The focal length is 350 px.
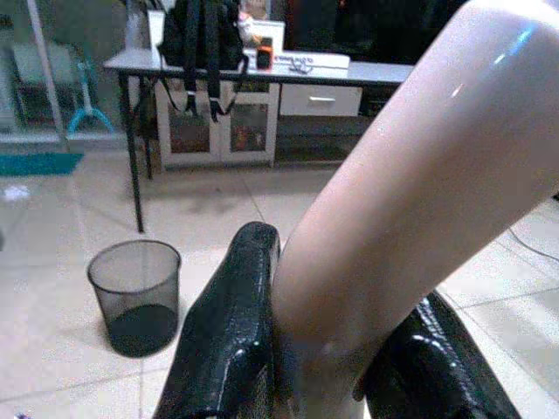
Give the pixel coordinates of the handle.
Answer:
(410, 201)

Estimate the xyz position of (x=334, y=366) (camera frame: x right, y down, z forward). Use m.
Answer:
(0.010, 0.028, 0.063)

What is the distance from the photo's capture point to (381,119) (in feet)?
0.208

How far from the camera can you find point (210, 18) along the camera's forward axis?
3.468 feet

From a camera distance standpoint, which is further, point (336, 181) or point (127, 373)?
point (127, 373)

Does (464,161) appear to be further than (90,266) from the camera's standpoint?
No

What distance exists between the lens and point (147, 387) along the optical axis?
871 millimetres

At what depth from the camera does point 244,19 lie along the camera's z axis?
3.932 feet

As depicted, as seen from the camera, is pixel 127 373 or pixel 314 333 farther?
pixel 127 373

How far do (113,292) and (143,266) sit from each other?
0.184 m

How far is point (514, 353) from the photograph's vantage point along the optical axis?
1.040m

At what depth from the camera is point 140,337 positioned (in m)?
0.911

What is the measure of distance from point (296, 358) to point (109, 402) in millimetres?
967

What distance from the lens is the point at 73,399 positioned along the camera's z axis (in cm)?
83.4

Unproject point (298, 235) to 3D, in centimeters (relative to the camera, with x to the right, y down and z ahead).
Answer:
(0.3, 0.5, 6.3)

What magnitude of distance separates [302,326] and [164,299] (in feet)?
2.994

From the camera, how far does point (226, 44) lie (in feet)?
3.862

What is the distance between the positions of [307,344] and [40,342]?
1147mm
